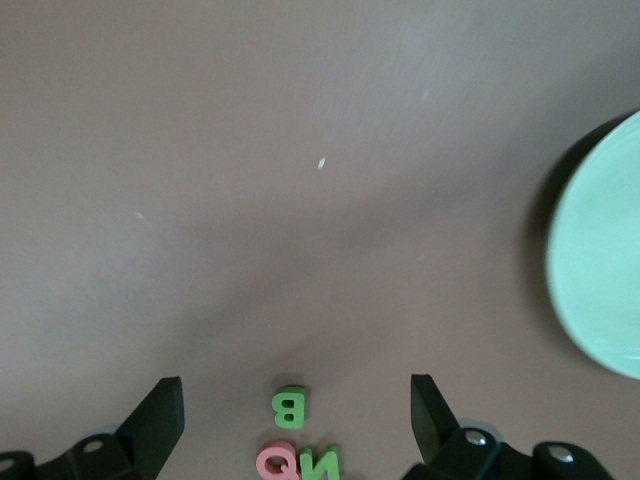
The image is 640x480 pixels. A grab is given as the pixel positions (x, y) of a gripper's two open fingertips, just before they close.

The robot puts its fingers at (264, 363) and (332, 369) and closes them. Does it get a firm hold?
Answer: No

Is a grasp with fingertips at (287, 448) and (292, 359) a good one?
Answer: No

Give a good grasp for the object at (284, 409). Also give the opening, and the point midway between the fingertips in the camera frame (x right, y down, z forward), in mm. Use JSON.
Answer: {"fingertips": [[261, 404], [318, 405]], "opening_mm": 45, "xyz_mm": [-25, 128, 302]}

